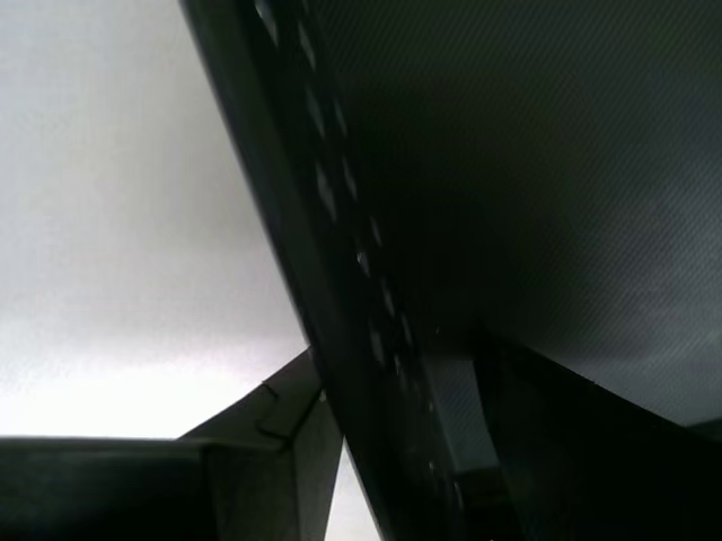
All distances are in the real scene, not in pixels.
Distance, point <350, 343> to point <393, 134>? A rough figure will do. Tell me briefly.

distance from point <350, 343> to point <393, 134> is roughly 5 cm

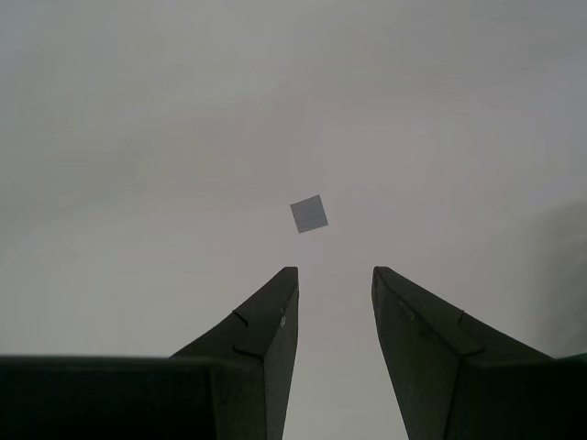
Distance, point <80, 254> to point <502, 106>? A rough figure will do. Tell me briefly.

distance from point <80, 254> to point <502, 106> is roughly 34 cm

